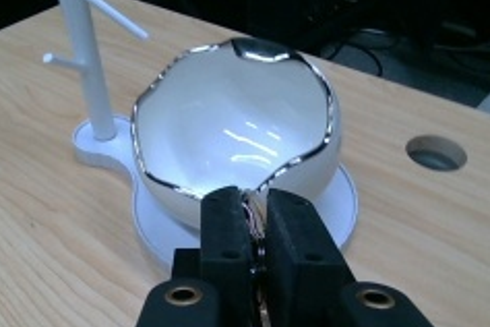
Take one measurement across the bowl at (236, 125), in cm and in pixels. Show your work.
True size ≈ 12.7 cm
Opposite edges: (135, 153), (335, 103)
Size in pixels = √((335 − 135)² + (153 − 103)²) = 206 px
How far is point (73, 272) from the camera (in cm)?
31.5
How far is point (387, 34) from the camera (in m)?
1.858
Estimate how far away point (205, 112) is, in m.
0.342
